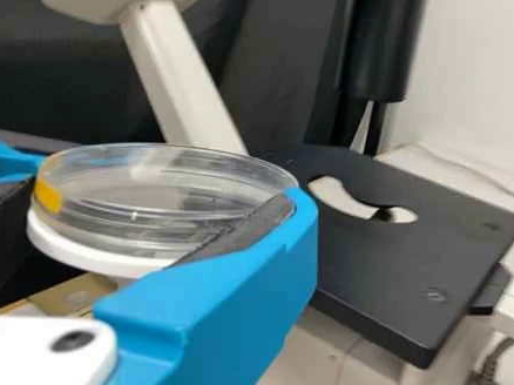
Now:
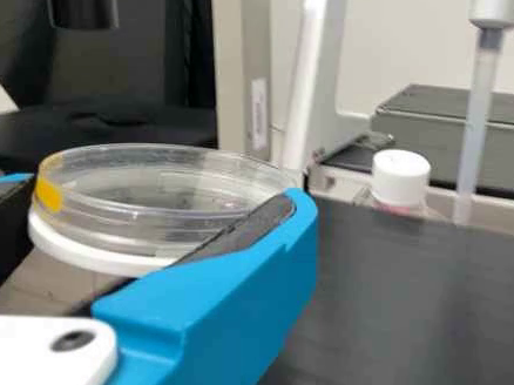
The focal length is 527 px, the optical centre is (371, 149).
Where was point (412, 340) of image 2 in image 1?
out of view
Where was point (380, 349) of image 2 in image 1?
out of view
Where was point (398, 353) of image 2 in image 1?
out of view
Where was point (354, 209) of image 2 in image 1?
out of view
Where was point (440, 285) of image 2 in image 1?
out of view
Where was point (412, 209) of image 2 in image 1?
out of view
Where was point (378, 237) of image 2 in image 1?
out of view
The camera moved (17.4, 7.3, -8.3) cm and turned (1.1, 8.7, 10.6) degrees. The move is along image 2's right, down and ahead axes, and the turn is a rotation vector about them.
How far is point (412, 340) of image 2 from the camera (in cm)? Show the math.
In image 1: out of view, so can't triangulate
Estimated depth ≈ 22.3 cm
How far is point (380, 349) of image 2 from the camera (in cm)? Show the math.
In image 1: out of view, so can't triangulate
Estimated depth ≈ 21.6 cm
